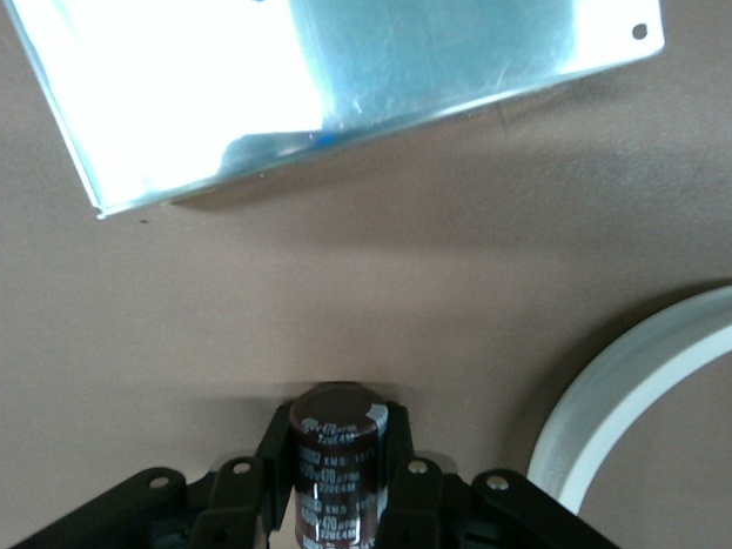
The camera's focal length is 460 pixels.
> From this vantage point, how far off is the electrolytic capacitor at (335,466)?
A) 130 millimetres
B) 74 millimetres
A)
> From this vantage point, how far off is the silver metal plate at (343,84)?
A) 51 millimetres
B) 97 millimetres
B)
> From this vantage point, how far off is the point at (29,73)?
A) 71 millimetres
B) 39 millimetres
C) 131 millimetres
C)
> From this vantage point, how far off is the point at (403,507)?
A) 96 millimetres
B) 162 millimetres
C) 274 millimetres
A)
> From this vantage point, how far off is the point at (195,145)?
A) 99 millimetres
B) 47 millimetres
A)
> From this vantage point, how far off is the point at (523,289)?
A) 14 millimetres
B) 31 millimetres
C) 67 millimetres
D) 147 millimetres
D)
